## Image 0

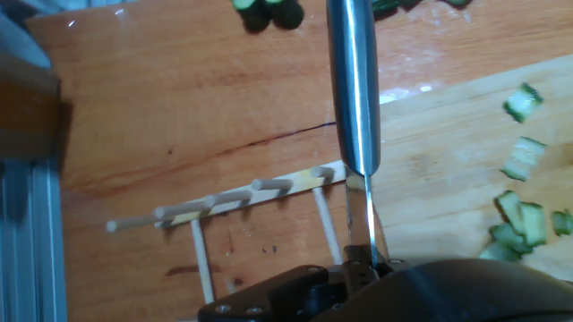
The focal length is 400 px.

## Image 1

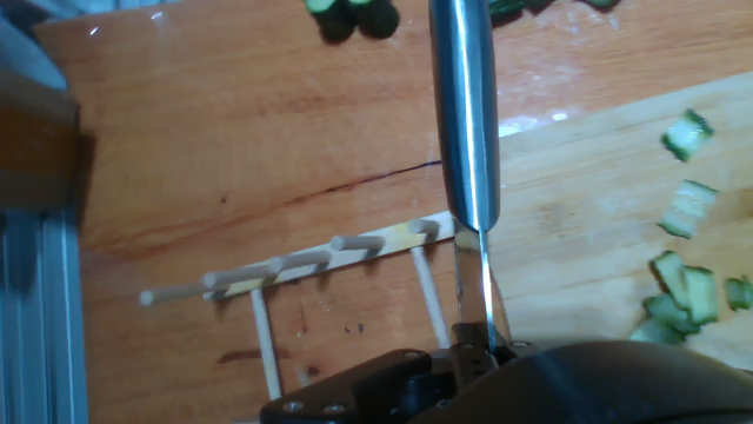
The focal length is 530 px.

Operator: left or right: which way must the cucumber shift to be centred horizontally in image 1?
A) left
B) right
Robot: A
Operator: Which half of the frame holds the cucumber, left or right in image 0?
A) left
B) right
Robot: B
